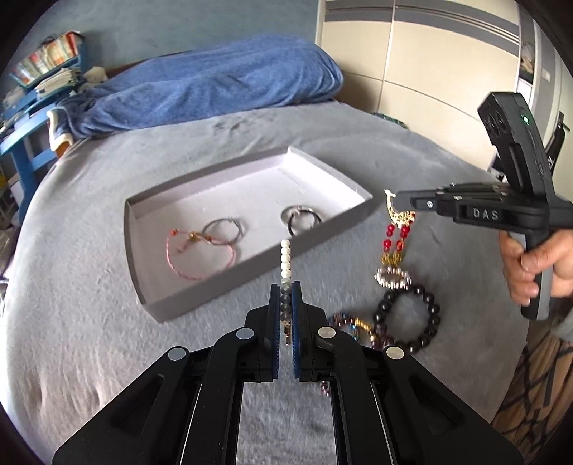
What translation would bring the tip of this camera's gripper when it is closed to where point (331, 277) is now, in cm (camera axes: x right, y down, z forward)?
(4.6, 0.8, 9.3)

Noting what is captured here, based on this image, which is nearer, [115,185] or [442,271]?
[442,271]

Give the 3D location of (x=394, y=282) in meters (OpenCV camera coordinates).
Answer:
(0.111, 0.048, 0.205)

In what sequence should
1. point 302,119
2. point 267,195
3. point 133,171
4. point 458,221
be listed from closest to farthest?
point 458,221 < point 267,195 < point 133,171 < point 302,119

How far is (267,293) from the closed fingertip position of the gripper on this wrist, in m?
0.080

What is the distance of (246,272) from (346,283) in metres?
0.102

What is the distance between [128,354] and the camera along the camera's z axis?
14.1 centimetres

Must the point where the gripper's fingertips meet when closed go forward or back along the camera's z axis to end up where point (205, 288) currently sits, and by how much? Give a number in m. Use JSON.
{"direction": "forward", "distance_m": 0.046}

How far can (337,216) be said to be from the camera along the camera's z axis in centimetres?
24.2

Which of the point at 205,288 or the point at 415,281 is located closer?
the point at 205,288

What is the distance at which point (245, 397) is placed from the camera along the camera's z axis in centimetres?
13.4

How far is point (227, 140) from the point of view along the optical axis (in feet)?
1.615

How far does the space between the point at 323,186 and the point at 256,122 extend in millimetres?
422

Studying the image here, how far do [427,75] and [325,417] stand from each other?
1567 millimetres

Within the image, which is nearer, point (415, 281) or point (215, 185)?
point (415, 281)

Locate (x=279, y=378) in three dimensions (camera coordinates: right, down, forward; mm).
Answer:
(-6, 112, 148)

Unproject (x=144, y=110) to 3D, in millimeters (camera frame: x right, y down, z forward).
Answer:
(-571, -504, 639)

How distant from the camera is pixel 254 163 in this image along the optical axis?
1.167 ft

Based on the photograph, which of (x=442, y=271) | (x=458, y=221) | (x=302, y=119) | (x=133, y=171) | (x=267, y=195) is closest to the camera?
(x=458, y=221)

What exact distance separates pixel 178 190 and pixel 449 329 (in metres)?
0.394

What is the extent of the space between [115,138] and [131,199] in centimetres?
63.1

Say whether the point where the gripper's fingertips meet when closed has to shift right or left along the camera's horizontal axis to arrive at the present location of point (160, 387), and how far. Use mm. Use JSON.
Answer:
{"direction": "left", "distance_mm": 41}

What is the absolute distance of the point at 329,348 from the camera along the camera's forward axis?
71mm

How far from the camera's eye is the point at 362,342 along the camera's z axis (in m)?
0.171

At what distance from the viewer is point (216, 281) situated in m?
0.180

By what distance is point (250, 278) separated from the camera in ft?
0.693

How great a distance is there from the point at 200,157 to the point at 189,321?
1.181 feet
